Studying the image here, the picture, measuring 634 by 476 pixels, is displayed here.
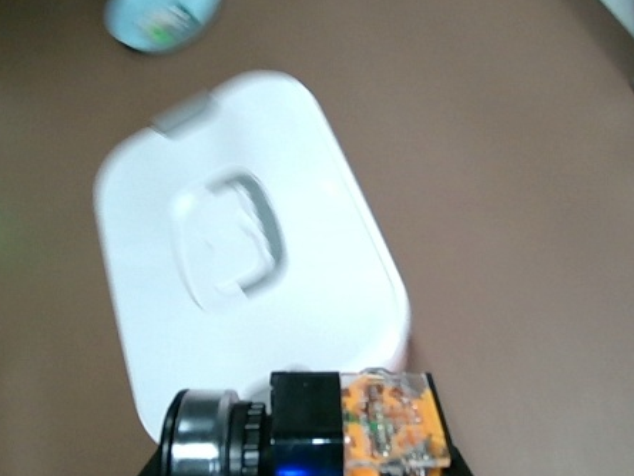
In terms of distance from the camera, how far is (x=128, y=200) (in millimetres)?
543

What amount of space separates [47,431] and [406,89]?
23.34 inches

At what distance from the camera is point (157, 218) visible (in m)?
0.521

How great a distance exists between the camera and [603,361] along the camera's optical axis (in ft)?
1.575

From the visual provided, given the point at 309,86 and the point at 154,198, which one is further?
the point at 309,86

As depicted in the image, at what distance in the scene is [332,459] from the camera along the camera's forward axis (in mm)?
120

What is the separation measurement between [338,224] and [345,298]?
0.211 feet

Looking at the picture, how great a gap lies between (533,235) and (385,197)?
169 mm

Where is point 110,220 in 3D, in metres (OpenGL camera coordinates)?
(-0.196, 0.016, -0.540)

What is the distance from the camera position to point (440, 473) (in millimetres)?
128

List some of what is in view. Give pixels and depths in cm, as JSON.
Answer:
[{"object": "switch", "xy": [349, 458], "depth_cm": 11.9}, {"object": "white box", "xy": [242, 251], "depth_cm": 47.4}]

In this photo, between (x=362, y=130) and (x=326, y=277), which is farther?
(x=362, y=130)

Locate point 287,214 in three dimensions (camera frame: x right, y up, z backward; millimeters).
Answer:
(-25, 20, -473)

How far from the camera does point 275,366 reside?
1.376 feet

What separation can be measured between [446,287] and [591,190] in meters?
0.180

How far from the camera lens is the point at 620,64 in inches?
23.65

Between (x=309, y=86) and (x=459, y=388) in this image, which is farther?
(x=309, y=86)

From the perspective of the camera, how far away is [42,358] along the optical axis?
69.9 centimetres
